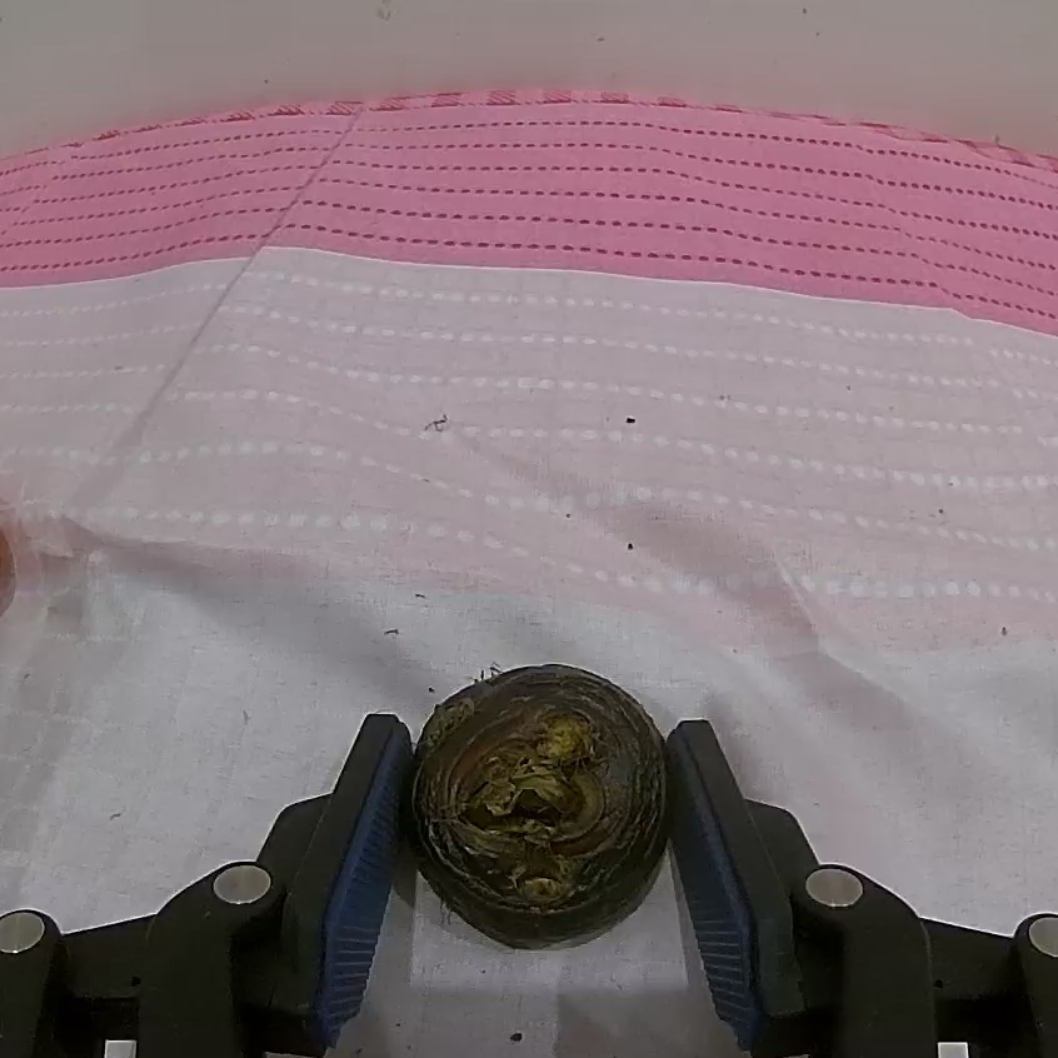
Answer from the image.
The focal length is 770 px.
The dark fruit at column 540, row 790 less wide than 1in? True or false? False.
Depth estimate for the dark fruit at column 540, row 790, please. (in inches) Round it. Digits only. 4
